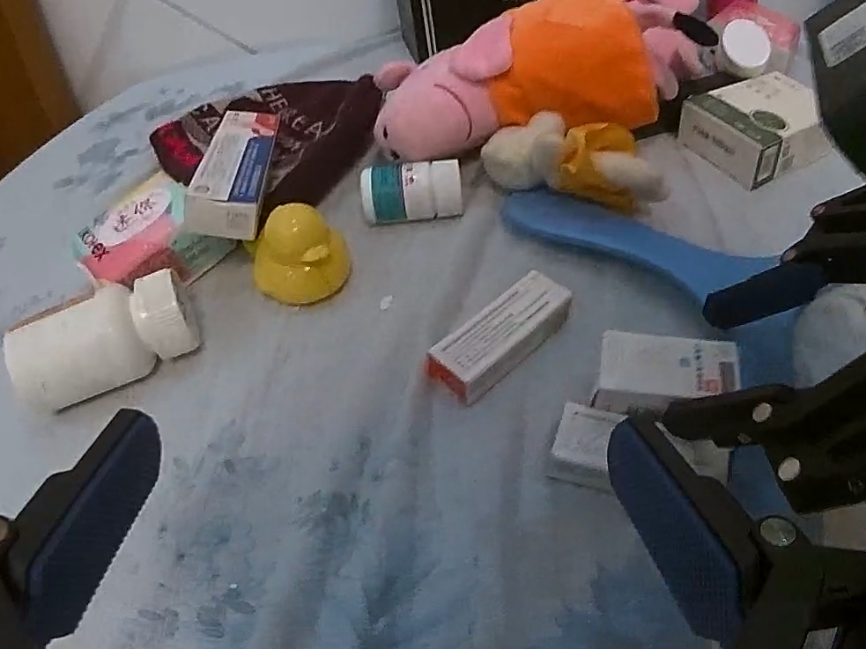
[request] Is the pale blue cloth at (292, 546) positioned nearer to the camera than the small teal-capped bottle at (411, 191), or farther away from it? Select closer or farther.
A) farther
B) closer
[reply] B)
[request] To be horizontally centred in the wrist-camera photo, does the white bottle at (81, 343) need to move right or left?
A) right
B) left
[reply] A)
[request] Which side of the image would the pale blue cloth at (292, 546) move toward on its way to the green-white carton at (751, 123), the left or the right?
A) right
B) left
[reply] A)
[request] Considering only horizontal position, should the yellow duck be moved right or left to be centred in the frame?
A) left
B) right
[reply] B)
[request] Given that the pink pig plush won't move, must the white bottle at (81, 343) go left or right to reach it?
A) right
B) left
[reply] A)
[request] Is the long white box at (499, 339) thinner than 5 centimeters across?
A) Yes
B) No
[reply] A)
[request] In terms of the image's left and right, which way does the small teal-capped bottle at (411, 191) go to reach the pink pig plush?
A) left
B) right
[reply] B)
